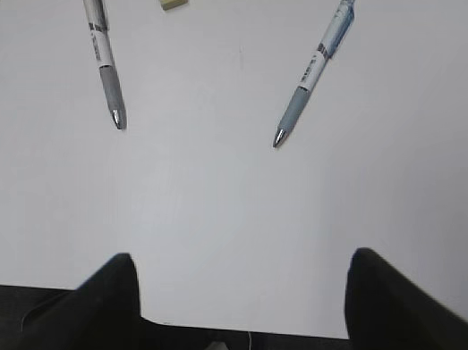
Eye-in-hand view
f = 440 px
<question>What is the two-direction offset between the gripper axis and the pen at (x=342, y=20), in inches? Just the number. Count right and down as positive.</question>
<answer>3.4, -2.1</answer>
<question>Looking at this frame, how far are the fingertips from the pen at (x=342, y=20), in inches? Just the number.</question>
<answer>11.9</answer>
